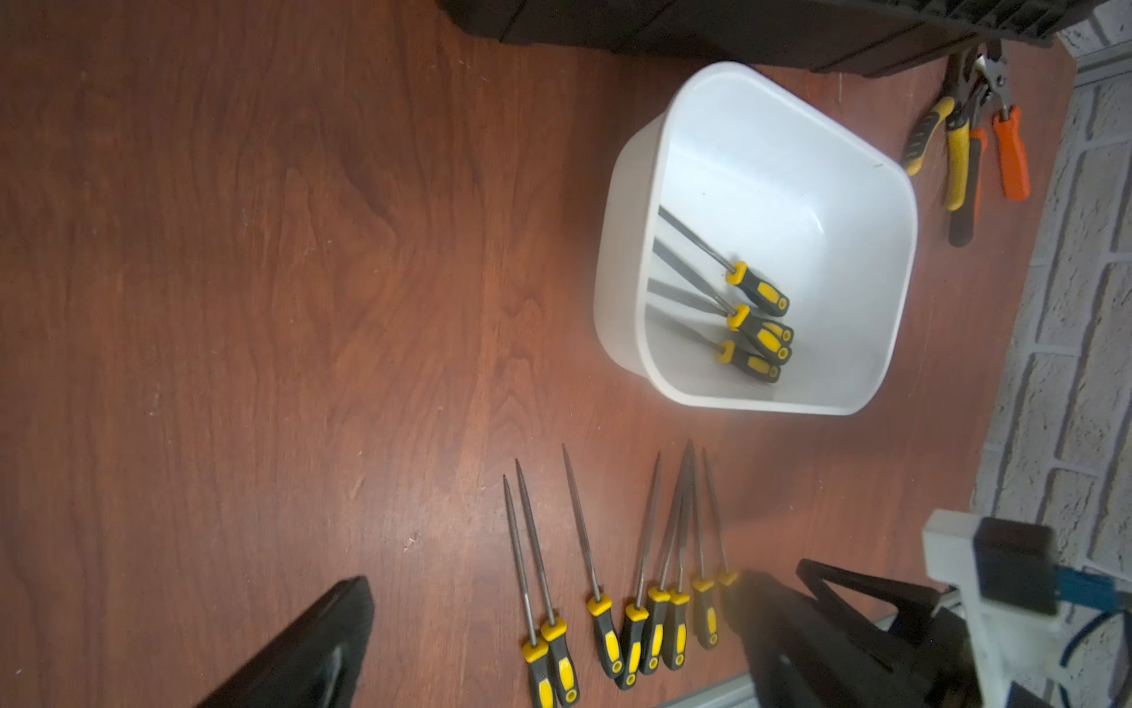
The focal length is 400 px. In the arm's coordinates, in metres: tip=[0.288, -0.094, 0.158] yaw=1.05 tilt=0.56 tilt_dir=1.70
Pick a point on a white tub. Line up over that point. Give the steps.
White tub: at (764, 171)
Going straight down, the gripper lands at: (442, 423)
Offset right in the image ~ 0.233 m
Offset up in the image ~ 0.151 m
Image right, in the arm's axes = (cos(yaw), sin(yaw)) = (cos(1.05), sin(1.05)) = (0.498, 0.867)
Image up, in the arm's axes = (-sin(yaw), cos(yaw)) = (-0.867, 0.498)
Move = offset right * image right + offset up * image up = 0.233 * (0.498, 0.867) + 0.151 * (-0.867, 0.498) = (-0.015, 0.277) m
Target = tip + move = (0.288, -0.094) + (-0.015, 0.277) = (0.273, 0.183) m
Distance to move = sqrt((-0.015)**2 + 0.277**2) = 0.277 m
Lined up to begin with (within 0.02 m)? 0.277 >= 0.02, so no
